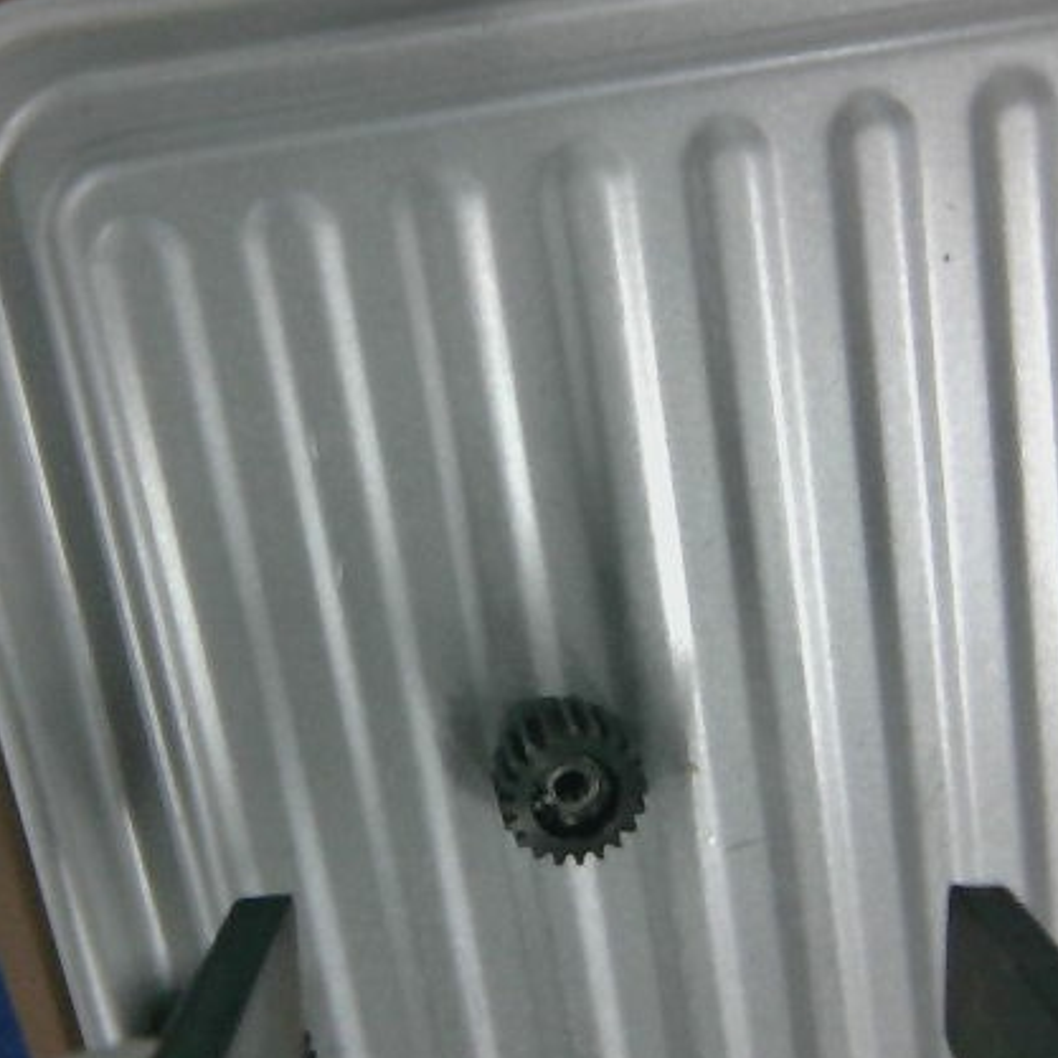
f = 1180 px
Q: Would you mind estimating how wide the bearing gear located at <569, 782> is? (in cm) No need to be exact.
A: approximately 2 centimeters
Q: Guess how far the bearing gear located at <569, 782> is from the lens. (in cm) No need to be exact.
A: approximately 17 centimeters
